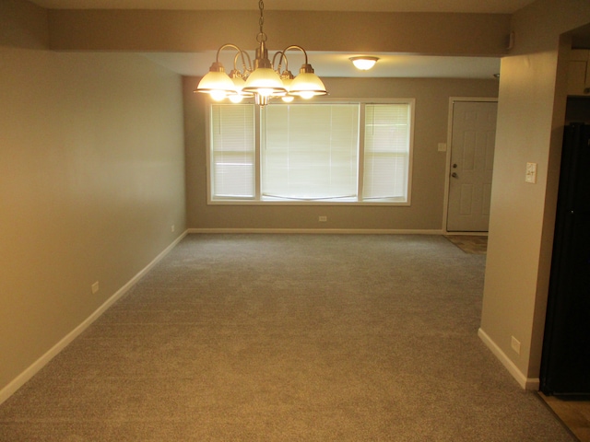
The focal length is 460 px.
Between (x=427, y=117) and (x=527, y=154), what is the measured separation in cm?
444

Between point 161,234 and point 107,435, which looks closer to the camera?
point 107,435

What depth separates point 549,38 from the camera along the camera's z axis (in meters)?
2.61

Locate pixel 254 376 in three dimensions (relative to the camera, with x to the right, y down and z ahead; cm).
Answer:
(-26, 101, 296)

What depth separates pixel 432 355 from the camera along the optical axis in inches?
128

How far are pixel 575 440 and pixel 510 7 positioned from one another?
2.56 meters

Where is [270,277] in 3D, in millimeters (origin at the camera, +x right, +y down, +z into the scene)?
(-269, 624, 5020)

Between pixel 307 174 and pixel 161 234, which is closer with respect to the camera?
pixel 161 234

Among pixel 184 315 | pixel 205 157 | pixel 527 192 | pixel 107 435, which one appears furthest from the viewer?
pixel 205 157

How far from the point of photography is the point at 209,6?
9.89 feet

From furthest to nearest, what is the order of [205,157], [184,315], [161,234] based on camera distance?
[205,157]
[161,234]
[184,315]

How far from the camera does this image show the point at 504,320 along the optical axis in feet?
10.3

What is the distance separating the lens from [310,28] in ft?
10.2

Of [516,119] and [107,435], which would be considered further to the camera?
[516,119]

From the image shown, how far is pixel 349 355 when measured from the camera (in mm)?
3250

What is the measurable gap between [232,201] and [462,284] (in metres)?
3.84

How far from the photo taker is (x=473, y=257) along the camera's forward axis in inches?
232

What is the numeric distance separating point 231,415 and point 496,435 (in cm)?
141

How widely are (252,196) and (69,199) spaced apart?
4054 mm

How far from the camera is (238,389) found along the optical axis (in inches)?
110

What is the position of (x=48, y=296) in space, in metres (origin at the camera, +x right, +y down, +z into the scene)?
(-1.71, 0.52, 3.16)

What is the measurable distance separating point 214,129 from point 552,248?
18.1 ft

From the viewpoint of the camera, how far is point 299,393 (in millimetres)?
2764
